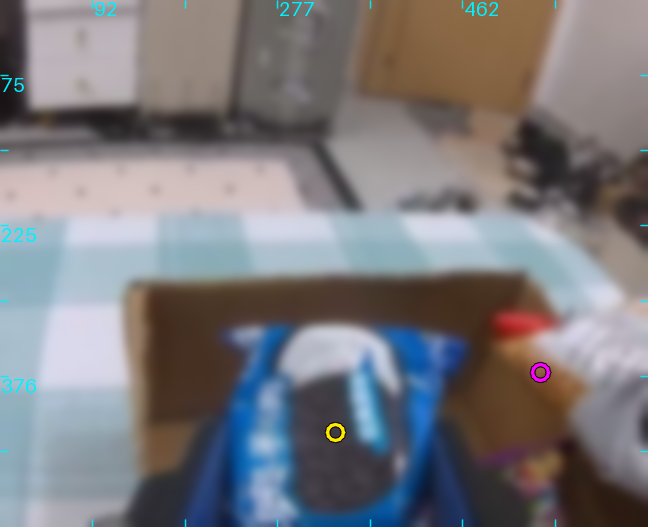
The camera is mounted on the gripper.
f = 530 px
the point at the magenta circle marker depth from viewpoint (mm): 131
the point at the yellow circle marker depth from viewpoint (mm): 113
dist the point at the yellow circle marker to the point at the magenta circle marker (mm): 58
